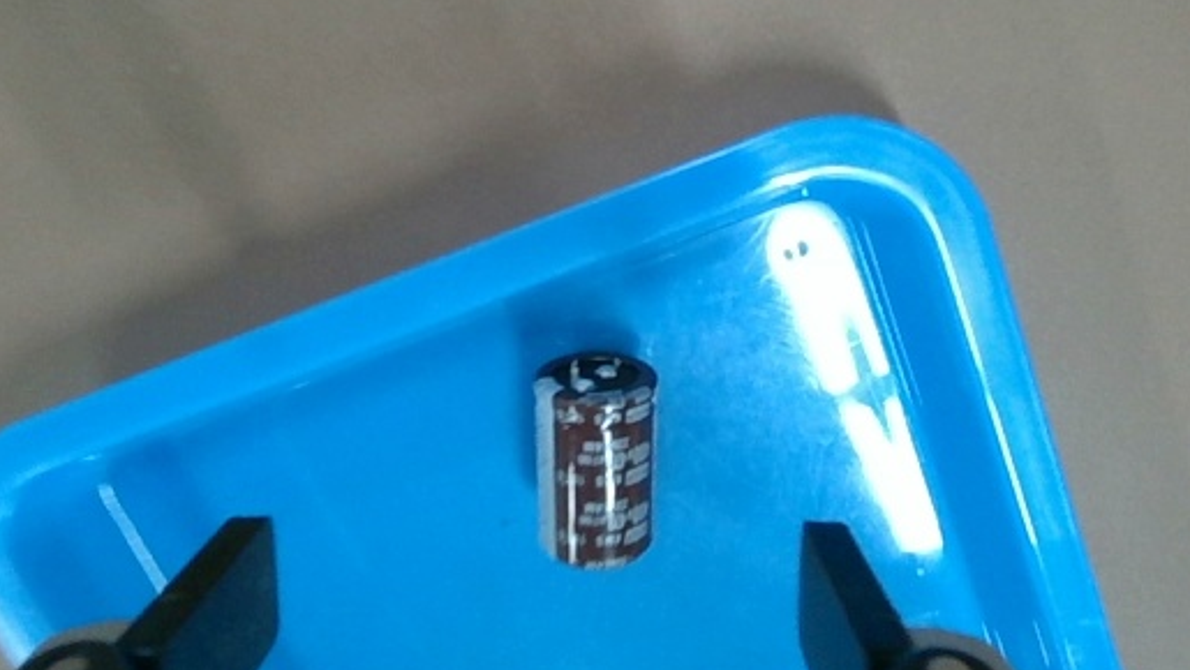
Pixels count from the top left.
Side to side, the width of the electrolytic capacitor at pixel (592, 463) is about 2.8 centimeters.
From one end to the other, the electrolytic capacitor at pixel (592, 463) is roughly 5.2 centimeters.
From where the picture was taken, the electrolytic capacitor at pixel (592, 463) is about 20.9 centimeters away.
